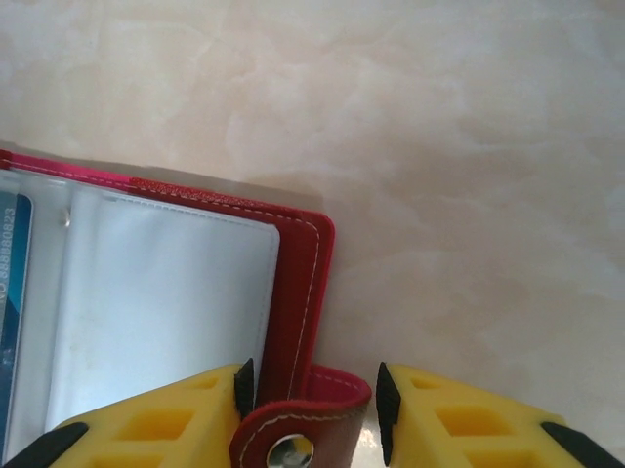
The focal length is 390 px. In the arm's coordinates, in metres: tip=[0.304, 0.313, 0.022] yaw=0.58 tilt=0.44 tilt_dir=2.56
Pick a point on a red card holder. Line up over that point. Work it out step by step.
Red card holder: at (333, 419)
Spot straight below the gripper: (315, 383)
Gap right in the image ≈ 0.006 m
Gap up in the image ≈ -0.002 m
Image right, in the arm's axes = (cos(yaw), sin(yaw)) = (cos(0.58), sin(0.58)) = (0.836, 0.548)
Image up, in the arm's axes = (-sin(yaw), cos(yaw)) = (-0.548, 0.836)
Move = gap right · image right + gap up · image up = 0.006 · (0.836, 0.548) + (-0.002) · (-0.548, 0.836) = (0.006, 0.002) m
New position = tip + move = (0.304, 0.313) + (0.006, 0.002) = (0.310, 0.315) m
Distance to move = √(0.006² + 0.002²) = 0.006 m
Lined up to begin with (within 0.02 m)? 0.006 < 0.02, so yes
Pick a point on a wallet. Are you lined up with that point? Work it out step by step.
Wallet: at (152, 283)
Spot straight below the gripper: (315, 383)
Gap right in the image ≈ -0.044 m
Gap up in the image ≈ 0.023 m
Image right, in the arm's axes = (cos(yaw), sin(yaw)) = (cos(0.58), sin(0.58)) = (0.836, 0.548)
Image up, in the arm's axes = (-sin(yaw), cos(yaw)) = (-0.548, 0.836)
Move = gap right · image right + gap up · image up = -0.044 · (0.836, 0.548) + 0.023 · (-0.548, 0.836) = (-0.049, -0.005) m
New position = tip + move = (0.304, 0.313) + (-0.049, -0.005) = (0.255, 0.308) m
Distance to move = √((-0.049)² + (-0.005)²) = 0.049 m
Lined up (within 0.02 m)? 0.049 ≥ 0.02, so no
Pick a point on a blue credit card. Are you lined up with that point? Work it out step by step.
Blue credit card: at (16, 207)
Spot straight below the gripper: (315, 383)
Gap right in the image ≈ -0.085 m
Gap up in the image ≈ 0.043 m
Image right, in the arm's axes = (cos(yaw), sin(yaw)) = (cos(0.58), sin(0.58)) = (0.836, 0.548)
Image up, in the arm's axes = (-sin(yaw), cos(yaw)) = (-0.548, 0.836)
Move = gap right · image right + gap up · image up = -0.085 · (0.836, 0.548) + 0.043 · (-0.548, 0.836) = (-0.095, -0.011) m
New position = tip + move = (0.304, 0.313) + (-0.095, -0.011) = (0.209, 0.302) m
Distance to move = √((-0.095)² + (-0.011)²) = 0.096 m
Lined up (within 0.02 m)? 0.096 ≥ 0.02, so no
